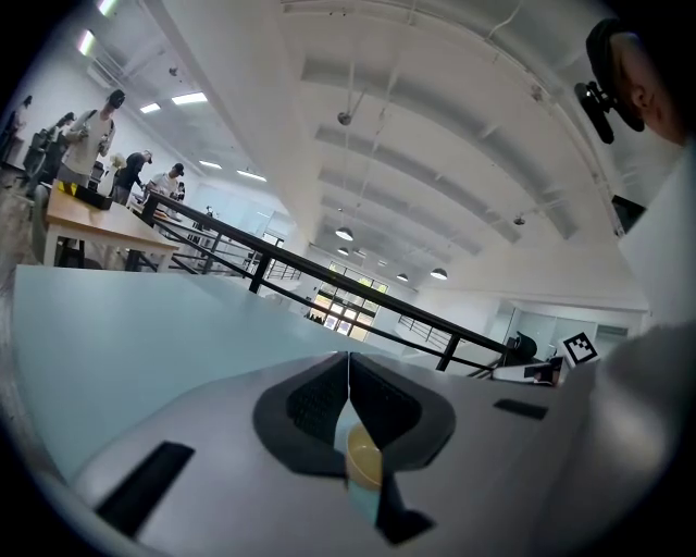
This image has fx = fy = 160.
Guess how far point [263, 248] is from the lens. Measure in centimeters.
92.1 cm.
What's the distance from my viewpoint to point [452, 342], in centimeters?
100.3 cm.
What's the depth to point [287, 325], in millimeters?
576 mm.
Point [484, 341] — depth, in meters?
0.974 m.
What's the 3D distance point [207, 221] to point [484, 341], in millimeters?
2152 mm.
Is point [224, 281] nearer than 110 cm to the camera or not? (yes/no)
Yes.
